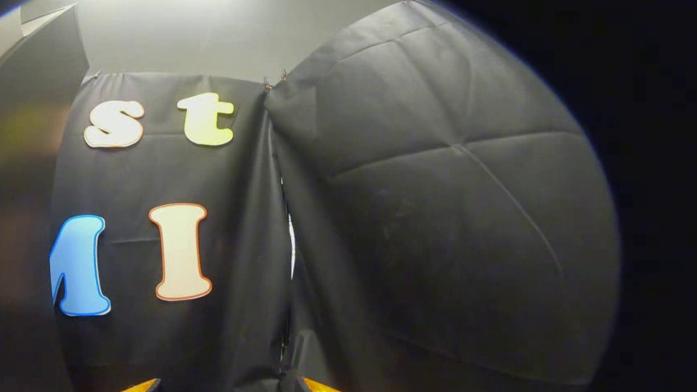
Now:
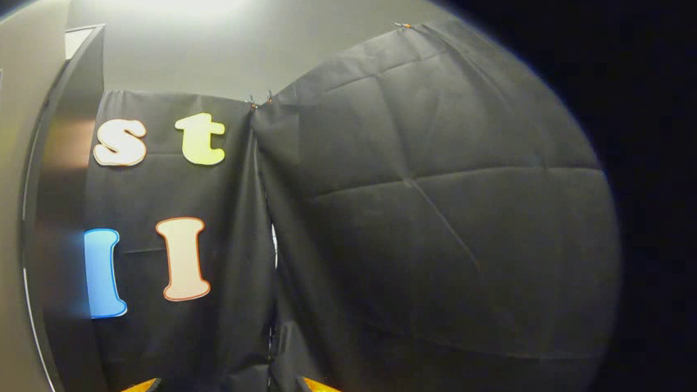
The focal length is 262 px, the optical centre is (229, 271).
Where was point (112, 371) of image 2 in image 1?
[93, 377]
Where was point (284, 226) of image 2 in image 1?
[301, 213]
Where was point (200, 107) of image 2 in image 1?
[206, 86]
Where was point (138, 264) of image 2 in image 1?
[127, 256]
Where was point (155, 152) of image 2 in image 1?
[153, 132]
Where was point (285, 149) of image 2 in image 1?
[302, 124]
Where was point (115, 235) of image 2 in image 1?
[100, 223]
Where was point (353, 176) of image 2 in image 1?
[383, 145]
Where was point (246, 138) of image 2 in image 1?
[259, 119]
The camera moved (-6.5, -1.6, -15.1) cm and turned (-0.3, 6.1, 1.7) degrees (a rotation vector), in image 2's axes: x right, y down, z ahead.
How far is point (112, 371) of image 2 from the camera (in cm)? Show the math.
Same point in image 1: (93, 377)
Lens distortion: too large to triangulate
Estimated depth ≈ 76.1 cm
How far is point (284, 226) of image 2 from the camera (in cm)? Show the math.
Same point in image 1: (301, 213)
Lens distortion: too large to triangulate
Estimated depth ≈ 86.6 cm
